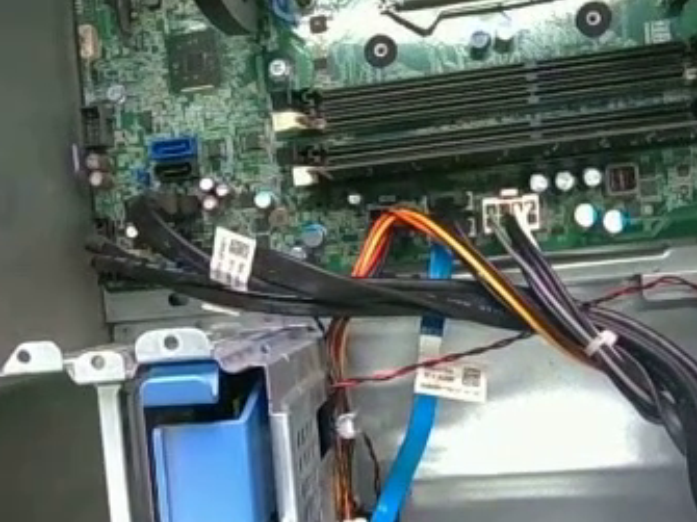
(1) Tell me the distance from the camera to pixel (190, 475).
Solution: About 179mm.
(2) Of the two, pixel (402, 404) and pixel (59, 419), which is closest to the camera?
Solution: Pixel (59, 419).
(3) how far past pixel (496, 300) is pixel (219, 127), depth-wise
Solution: About 57mm.
(4) Say the depth of pixel (646, 146).
Solution: About 303mm.
